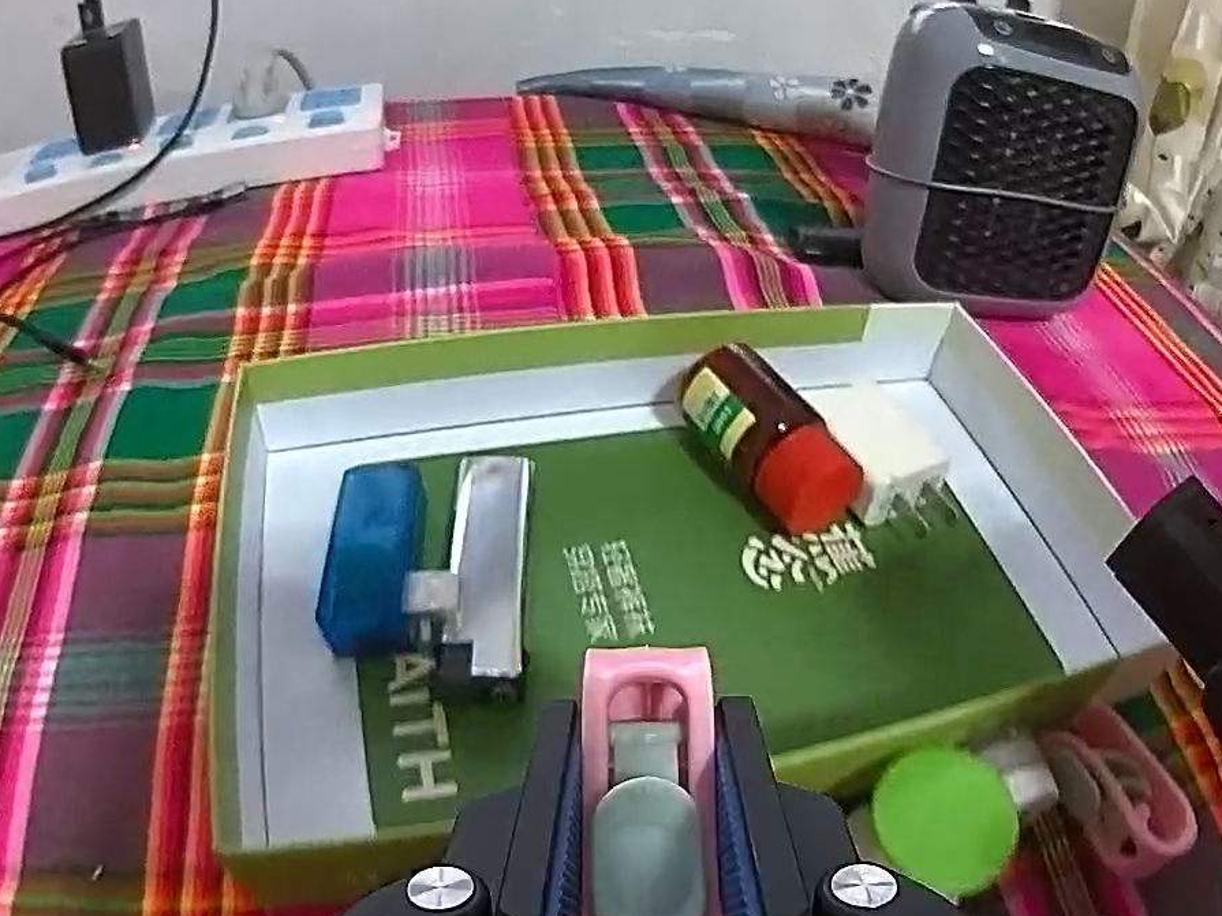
Does nudging the bottle at column 750, row 421 on its left side, as the camera sees it, move it farther or closer, relative to the green lid at column 948, row 821?
Closer.

In a left-right flipped copy of this picture, which side would the green lid at column 948, row 821 be on relative to the bottle at column 750, row 421, right or left?
Left.

Relative to the green lid at column 948, row 821, does the bottle at column 750, row 421 belong to the background or the foreground of the shot?
The background.

In the OpenGL convention, where the camera looks down the negative z axis, which object has a z value nearer to zero, the green lid at column 948, row 821 or the bottle at column 750, row 421?
The green lid.

